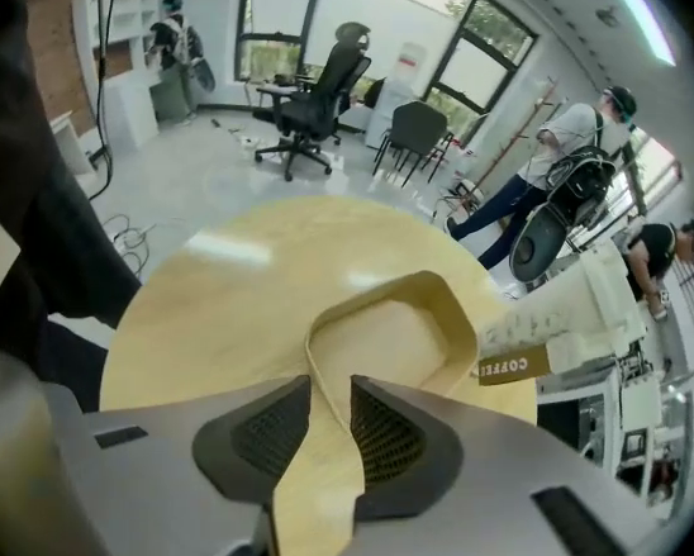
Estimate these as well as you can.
What's the range from the camera to the spot at (370, 124), in meters?
about 1.97 m
Find the real distance, not the image one, between the spot at (399, 157) and the spot at (267, 359). Use meters.
about 2.57 m
Tell me: the spot at (399, 157) or the spot at (269, 231), which is nearer the camera?
the spot at (269, 231)
